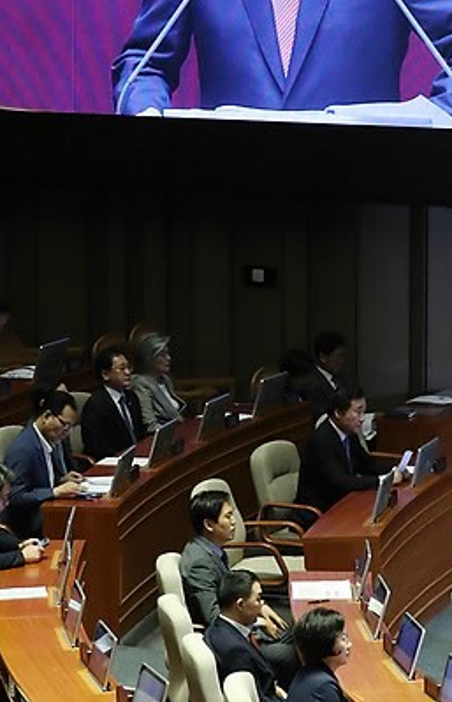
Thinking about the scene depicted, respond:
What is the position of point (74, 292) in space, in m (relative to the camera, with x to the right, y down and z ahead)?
(-1.05, -0.40, 31.86)

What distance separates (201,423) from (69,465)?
4.65 ft

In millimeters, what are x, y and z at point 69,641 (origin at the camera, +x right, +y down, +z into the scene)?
(-592, 1097, 17341)

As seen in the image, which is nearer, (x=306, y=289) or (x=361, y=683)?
(x=361, y=683)

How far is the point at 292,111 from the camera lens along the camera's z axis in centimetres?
2676

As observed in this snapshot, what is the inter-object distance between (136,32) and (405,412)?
4.11 meters

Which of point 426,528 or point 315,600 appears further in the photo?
point 426,528

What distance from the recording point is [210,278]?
30.8 metres

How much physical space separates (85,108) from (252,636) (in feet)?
35.0

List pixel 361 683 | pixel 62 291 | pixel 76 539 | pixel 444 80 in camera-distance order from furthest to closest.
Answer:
pixel 62 291
pixel 444 80
pixel 76 539
pixel 361 683

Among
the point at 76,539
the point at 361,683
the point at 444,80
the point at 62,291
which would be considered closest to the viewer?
the point at 361,683

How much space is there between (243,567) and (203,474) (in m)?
2.02

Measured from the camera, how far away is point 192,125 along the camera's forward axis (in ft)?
90.5

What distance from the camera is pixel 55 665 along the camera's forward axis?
16685mm

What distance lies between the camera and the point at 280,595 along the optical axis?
2141cm

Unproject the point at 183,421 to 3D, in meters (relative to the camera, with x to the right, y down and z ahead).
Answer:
(-0.22, 0.37, 24.12)

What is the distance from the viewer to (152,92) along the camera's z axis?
2776cm

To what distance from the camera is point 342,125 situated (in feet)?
87.4

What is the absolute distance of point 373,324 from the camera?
97.3ft

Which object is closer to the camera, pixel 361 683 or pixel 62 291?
pixel 361 683

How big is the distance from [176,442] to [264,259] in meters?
7.78

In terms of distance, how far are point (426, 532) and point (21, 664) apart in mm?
5367

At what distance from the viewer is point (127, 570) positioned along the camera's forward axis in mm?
20995
